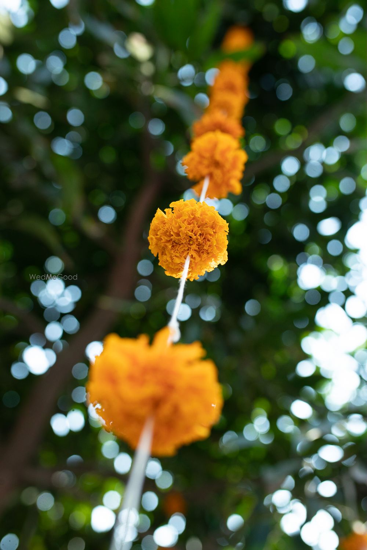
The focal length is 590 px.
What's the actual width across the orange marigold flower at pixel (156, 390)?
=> 0.062m.
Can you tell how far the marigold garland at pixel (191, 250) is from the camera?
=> 0.335m.
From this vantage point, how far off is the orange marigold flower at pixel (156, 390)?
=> 0.293m.
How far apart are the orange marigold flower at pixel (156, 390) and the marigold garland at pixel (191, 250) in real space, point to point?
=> 0.084m.
